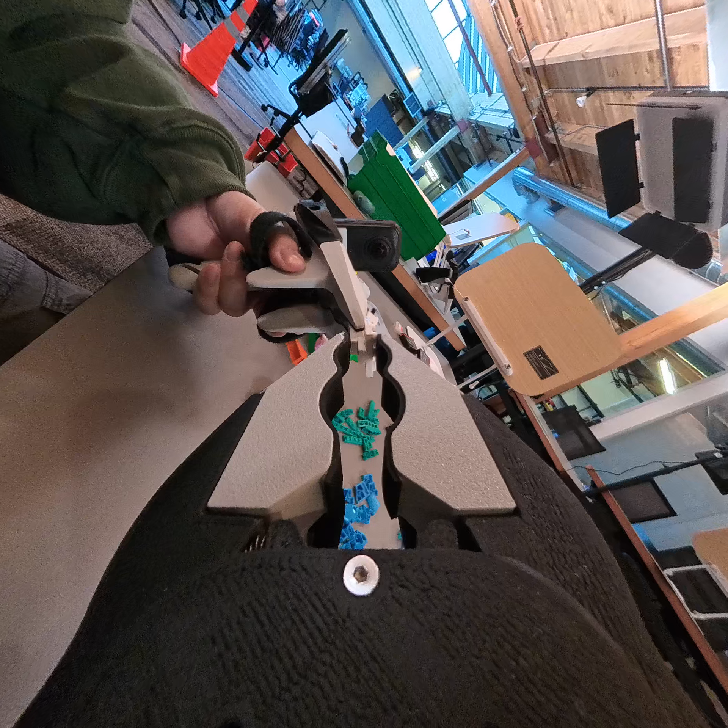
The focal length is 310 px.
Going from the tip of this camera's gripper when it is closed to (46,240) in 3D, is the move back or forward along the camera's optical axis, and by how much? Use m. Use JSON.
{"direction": "forward", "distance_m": 0.735}

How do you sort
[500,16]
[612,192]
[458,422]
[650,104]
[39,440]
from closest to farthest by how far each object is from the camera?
[458,422], [39,440], [650,104], [612,192], [500,16]

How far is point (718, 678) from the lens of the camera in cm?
97.5

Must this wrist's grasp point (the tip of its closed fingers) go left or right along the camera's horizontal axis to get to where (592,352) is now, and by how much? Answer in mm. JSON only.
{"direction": "right", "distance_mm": 477}

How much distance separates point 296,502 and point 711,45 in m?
2.75

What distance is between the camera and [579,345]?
64.7cm

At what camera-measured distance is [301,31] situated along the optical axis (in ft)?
14.39

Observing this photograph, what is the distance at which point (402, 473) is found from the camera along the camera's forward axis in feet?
0.23

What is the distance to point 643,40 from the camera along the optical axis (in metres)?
2.90

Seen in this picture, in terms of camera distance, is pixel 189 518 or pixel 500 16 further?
pixel 500 16

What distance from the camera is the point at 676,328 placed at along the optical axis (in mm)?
2406

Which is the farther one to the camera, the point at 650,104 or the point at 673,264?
the point at 673,264

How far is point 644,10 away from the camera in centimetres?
298.5

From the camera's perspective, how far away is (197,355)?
0.25m

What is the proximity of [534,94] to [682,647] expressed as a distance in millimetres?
6697

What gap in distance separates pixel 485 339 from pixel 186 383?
63.0cm

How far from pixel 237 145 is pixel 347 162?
819 millimetres

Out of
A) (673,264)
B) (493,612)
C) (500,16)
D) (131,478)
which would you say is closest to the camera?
(493,612)

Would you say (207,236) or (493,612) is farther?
(207,236)

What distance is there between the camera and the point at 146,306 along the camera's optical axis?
236 millimetres

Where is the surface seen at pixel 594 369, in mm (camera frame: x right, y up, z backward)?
(473, -12, -627)

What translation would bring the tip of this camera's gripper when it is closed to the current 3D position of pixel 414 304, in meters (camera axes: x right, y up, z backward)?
(0.150, 0.164, -0.758)

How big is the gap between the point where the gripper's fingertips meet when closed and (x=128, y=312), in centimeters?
18.7

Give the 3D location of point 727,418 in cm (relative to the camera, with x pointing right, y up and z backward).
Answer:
(354.4, -53.4, -297.6)

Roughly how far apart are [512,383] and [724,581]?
4.115ft

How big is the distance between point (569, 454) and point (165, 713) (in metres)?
2.86

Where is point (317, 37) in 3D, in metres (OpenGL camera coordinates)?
(-0.689, 4.807, -4.495)
